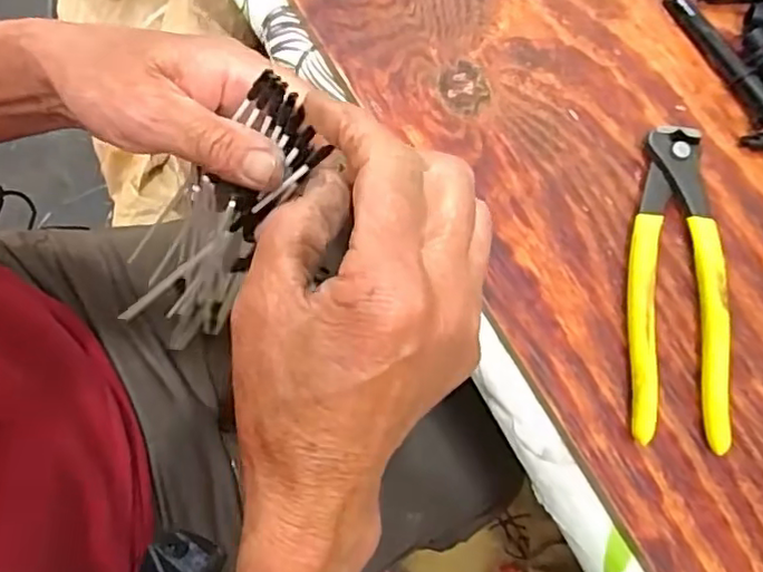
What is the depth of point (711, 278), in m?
0.340
